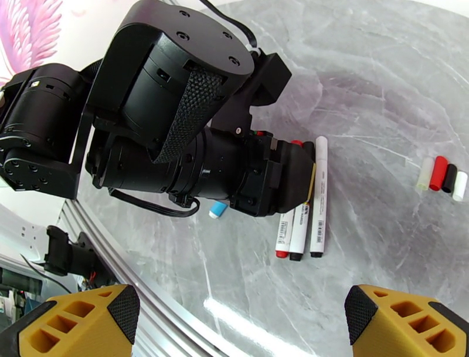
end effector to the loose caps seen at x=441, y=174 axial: 5.0 in
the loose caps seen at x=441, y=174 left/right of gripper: right
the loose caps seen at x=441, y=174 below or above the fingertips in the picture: above
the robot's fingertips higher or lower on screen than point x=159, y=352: higher
